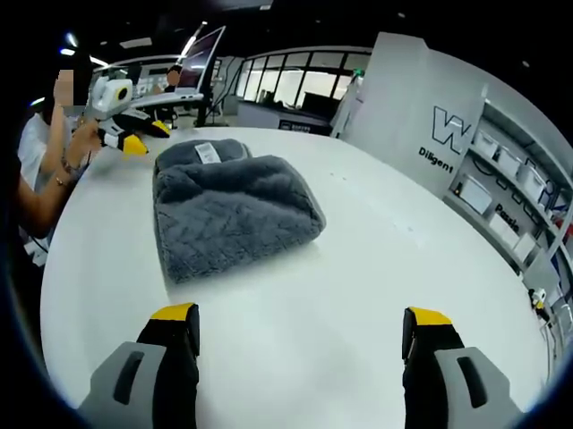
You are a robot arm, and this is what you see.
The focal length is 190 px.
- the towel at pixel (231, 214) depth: 17.2 centimetres
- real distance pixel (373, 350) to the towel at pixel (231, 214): 18.4 centimetres
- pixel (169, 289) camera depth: 12.9 centimetres
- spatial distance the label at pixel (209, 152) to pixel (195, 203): 14.5 centimetres
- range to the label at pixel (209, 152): 27.3 centimetres
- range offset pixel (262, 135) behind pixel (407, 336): 56.1 centimetres
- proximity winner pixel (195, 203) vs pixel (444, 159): pixel (195, 203)
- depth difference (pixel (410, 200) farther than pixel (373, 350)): 37.5 centimetres
